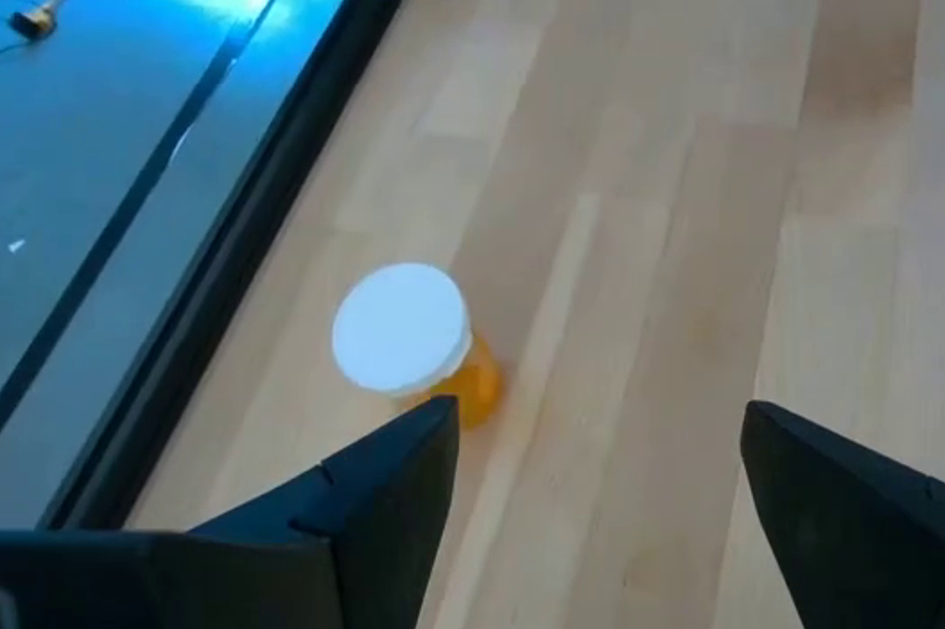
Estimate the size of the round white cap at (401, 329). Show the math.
Physical span ≈ 4.6 cm
Endpoints: (332, 349), (465, 311)
Span in the image = √((465 - 332)² + (349 - 311)²) = 138 px
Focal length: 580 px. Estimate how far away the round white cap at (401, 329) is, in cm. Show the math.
Depth = focal length × physical span / span in the image = 580 × 4.6 / 138 = 19.3 cm
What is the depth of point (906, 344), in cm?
22.5
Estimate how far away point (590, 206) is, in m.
0.27
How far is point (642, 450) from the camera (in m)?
0.23
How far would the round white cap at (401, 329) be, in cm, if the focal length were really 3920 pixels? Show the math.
Depth = focal length × physical span / span in the image = 3920 × 4.6 / 138 = 130.7 cm
